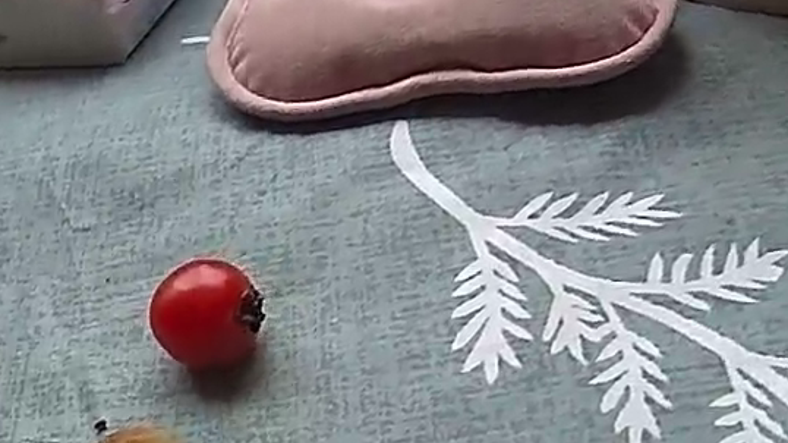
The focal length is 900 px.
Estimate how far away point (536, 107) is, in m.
0.282
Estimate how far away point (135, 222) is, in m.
0.294
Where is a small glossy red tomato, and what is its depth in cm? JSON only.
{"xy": [207, 307], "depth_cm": 23.3}
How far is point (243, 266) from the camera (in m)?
0.268
